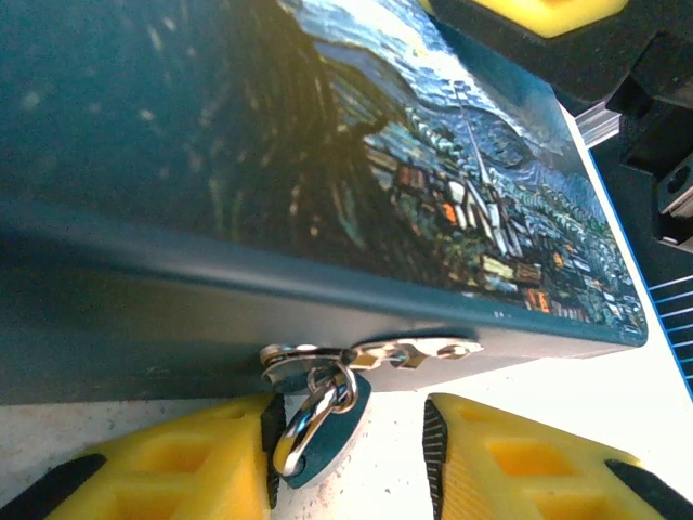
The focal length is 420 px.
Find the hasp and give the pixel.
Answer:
(417, 351)

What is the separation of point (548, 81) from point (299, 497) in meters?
0.109

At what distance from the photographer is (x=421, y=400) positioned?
15.2cm

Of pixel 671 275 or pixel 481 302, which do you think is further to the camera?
pixel 671 275

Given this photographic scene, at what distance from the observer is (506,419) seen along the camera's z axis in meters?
0.075

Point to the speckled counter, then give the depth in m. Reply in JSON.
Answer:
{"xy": [108, 428], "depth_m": 0.085}

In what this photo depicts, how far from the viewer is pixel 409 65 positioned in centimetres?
6.5

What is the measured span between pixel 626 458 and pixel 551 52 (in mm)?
66

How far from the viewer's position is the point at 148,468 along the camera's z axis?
0.065 m

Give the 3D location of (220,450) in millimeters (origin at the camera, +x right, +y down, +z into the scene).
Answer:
(-20, 30, 66)

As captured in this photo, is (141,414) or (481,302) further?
(141,414)

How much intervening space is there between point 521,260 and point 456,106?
2.7cm

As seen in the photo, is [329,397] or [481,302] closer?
[481,302]

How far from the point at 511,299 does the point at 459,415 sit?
3.1cm

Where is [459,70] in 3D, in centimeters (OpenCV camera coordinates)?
(2.1, -3.4, 7.6)

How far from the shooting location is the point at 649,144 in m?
0.095

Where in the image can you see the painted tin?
[325,163]

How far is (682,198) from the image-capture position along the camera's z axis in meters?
0.084

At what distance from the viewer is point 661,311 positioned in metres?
0.515

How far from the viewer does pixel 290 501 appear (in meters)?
0.105
